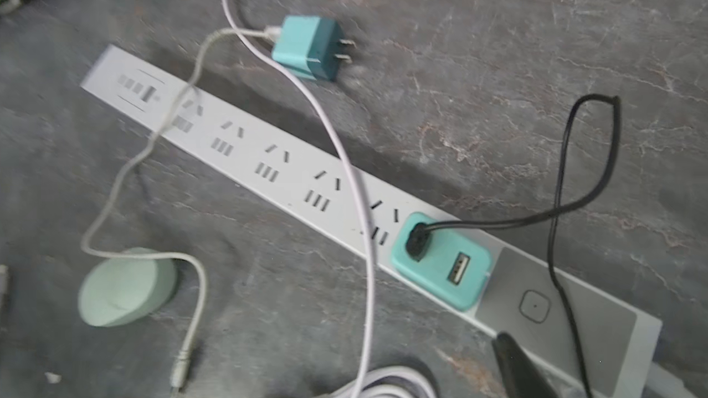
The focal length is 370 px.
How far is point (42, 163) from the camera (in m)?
0.241
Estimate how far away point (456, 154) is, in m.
0.240
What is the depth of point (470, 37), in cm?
27.3
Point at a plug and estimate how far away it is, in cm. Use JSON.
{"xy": [308, 40], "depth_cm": 23.7}
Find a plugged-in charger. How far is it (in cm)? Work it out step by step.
Location: (448, 266)
Opposite edges: (399, 234), (484, 286)
Span in the image = sqrt((484 - 399)^2 + (286 - 234)^2) = 100 px
True span ≈ 4.5 cm
Depth = focal length * true span / span in the image = 370 * 4.5 / 100 = 16.6 cm
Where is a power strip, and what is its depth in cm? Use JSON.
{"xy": [289, 171], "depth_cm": 23.2}
